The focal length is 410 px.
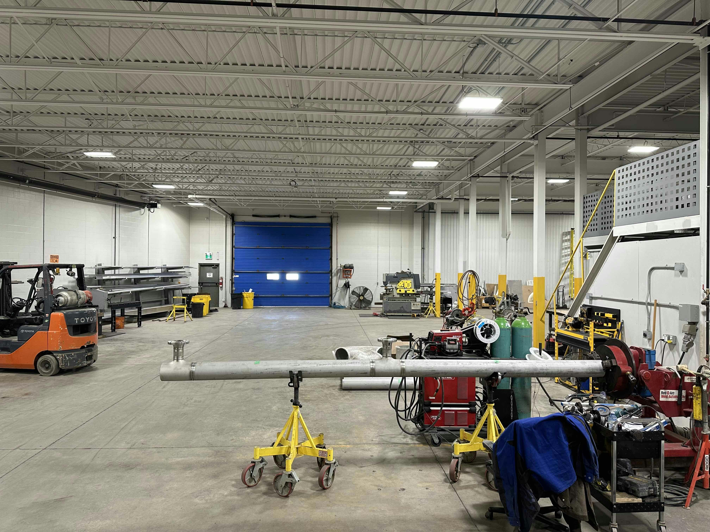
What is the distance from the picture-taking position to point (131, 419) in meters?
5.28

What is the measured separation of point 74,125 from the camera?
414 inches

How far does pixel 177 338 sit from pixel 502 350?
958 cm

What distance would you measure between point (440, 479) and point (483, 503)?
50 cm

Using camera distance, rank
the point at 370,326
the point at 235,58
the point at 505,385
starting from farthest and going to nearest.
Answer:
the point at 370,326, the point at 235,58, the point at 505,385

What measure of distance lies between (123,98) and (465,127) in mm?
8084

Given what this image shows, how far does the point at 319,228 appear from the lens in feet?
71.1

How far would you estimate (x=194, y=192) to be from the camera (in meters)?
17.4

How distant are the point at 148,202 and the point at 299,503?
18.0 m

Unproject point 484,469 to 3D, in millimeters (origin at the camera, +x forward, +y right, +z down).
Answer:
(4047, 1265, 1998)

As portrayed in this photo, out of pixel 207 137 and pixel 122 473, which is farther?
pixel 207 137

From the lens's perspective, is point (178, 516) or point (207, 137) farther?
point (207, 137)

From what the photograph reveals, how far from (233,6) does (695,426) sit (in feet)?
23.7

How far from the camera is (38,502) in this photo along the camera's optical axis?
3.41m

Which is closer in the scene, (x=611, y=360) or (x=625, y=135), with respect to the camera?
(x=611, y=360)

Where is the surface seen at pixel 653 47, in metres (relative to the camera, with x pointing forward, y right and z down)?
(6.22, 4.48, -3.29)

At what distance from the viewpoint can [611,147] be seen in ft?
41.0

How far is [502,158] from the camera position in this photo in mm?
12984

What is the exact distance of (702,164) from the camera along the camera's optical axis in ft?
16.6

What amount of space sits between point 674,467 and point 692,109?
938cm

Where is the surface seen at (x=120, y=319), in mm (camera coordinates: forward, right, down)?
(13023, -7371, 1672)

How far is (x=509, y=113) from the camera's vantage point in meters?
9.81

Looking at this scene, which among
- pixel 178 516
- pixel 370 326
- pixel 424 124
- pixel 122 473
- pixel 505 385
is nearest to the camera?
pixel 178 516
